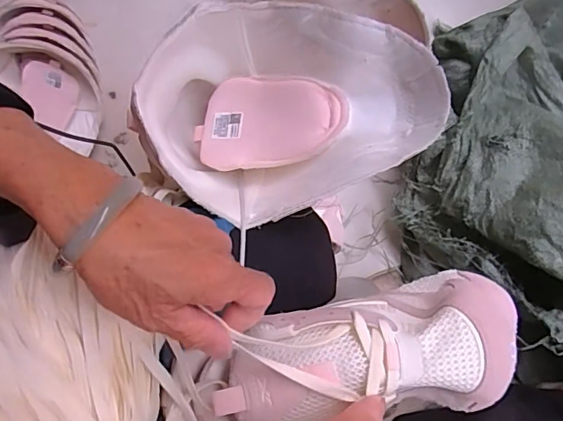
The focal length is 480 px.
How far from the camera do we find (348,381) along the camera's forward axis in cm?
30.8

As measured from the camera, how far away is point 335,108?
36.6 centimetres

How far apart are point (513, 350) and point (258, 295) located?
7.19 inches

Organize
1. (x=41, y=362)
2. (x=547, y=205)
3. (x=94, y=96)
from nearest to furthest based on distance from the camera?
(x=41, y=362) → (x=547, y=205) → (x=94, y=96)

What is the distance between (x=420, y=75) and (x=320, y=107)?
7.7 centimetres

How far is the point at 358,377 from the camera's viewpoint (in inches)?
12.13

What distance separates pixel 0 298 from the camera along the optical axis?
29.5cm

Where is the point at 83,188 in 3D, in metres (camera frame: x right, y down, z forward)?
(-0.100, -0.011, 0.240)

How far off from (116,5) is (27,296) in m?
0.817

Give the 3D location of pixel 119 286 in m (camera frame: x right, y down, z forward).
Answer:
(-0.081, 0.038, 0.240)

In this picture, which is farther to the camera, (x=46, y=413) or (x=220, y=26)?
(x=220, y=26)

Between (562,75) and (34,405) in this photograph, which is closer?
(34,405)

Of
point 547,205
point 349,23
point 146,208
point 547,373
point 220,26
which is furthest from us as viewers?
point 547,373

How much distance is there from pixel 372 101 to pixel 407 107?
0.091 feet

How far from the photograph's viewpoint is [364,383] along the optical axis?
0.307 m

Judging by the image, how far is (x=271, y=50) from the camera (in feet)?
1.245

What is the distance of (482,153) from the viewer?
2.089 ft

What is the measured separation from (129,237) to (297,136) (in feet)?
0.564

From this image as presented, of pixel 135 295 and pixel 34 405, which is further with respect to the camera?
pixel 34 405

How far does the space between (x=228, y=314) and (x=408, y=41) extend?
8.71 inches

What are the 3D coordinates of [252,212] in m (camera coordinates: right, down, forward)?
(-0.022, 0.001, 0.363)

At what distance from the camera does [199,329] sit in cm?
26.9

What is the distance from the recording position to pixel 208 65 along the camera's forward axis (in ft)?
1.308
